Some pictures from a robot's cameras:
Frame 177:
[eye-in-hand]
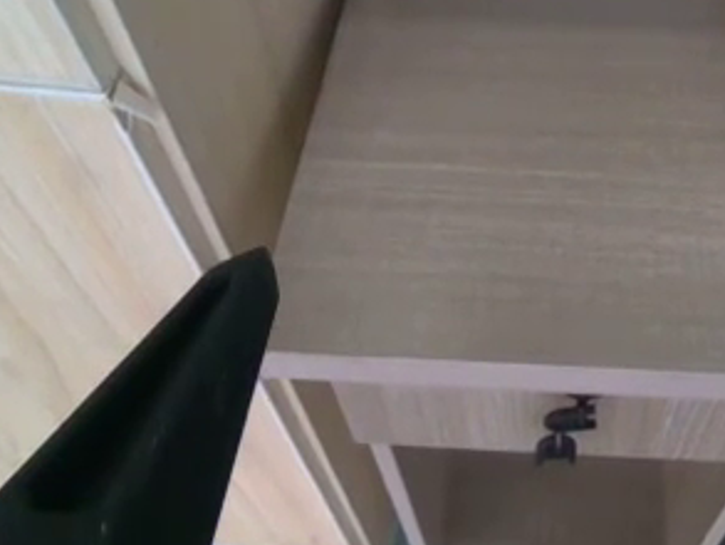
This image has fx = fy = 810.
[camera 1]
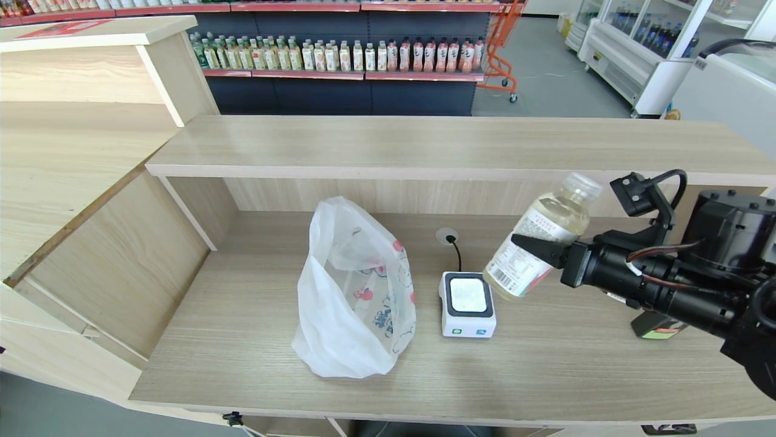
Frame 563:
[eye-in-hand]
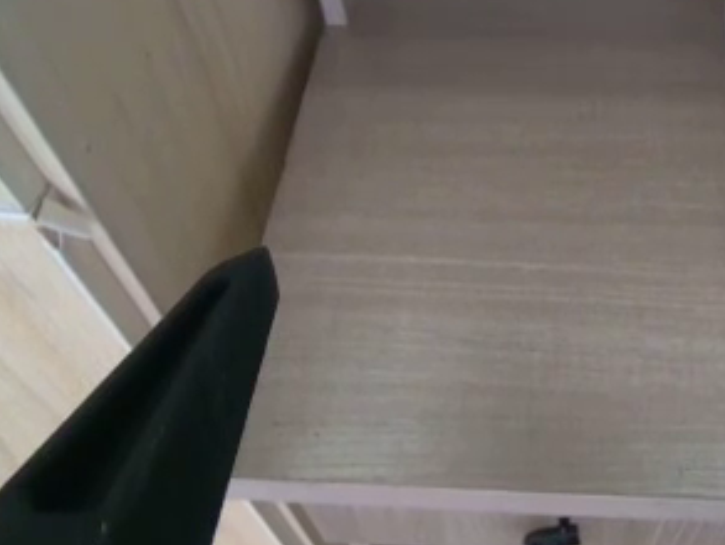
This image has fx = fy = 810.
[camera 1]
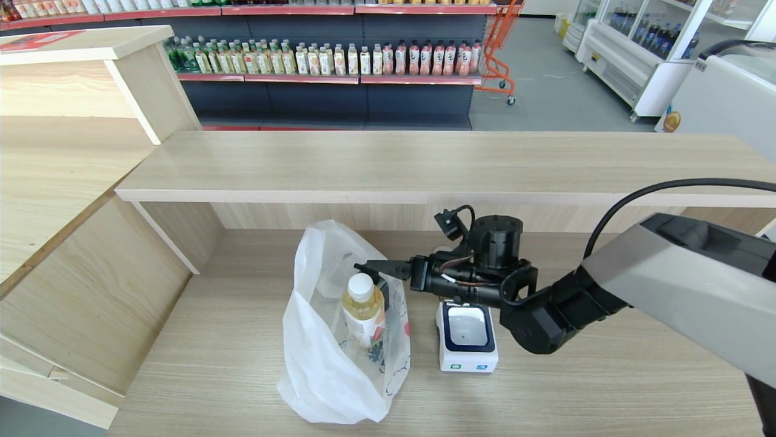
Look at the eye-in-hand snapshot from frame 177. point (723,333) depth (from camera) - 39 cm
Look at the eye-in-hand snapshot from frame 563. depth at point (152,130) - 41 cm
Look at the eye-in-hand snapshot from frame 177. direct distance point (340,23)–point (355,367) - 26 cm
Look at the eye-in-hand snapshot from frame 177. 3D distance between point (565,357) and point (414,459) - 33 cm
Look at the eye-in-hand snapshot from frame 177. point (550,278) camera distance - 42 cm
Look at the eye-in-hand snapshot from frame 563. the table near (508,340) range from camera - 40 cm
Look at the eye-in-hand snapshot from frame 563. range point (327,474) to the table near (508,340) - 11 cm
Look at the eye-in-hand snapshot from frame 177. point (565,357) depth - 39 cm
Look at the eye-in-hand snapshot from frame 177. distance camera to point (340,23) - 56 cm
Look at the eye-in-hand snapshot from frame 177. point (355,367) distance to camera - 42 cm
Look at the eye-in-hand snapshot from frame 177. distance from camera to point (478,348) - 40 cm
